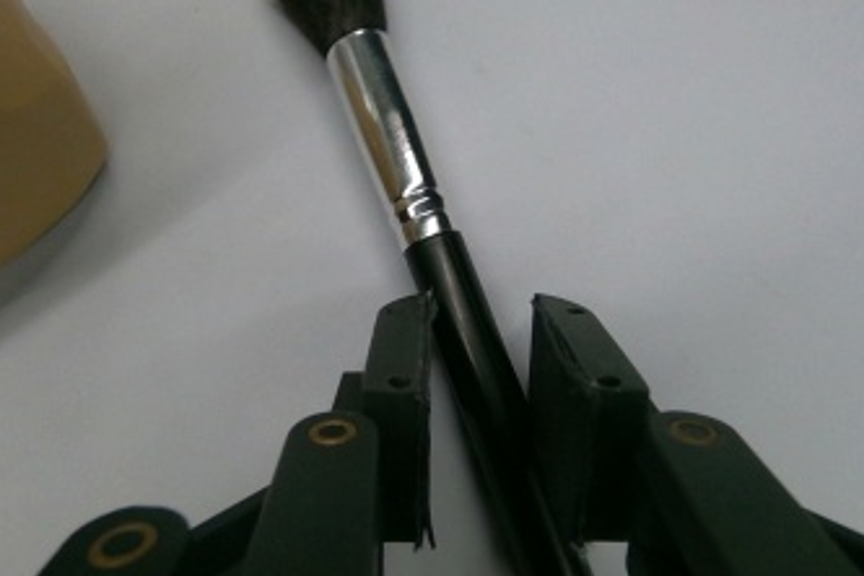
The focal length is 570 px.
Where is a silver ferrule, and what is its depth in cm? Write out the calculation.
Position in the image: (359, 60)
Opposite edges: (362, 145), (413, 127)
Span in pixels = √((413 - 362)² + (145 - 127)²) = 54 px
Physical span ≈ 1.1 cm
Distance = focal length × physical span / span in pixels = 570 × 1.1 / 54 = 11.6 cm
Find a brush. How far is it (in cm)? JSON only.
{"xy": [504, 473], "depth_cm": 8.7}
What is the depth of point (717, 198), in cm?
11.8
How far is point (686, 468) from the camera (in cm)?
6.1
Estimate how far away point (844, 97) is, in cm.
12.3
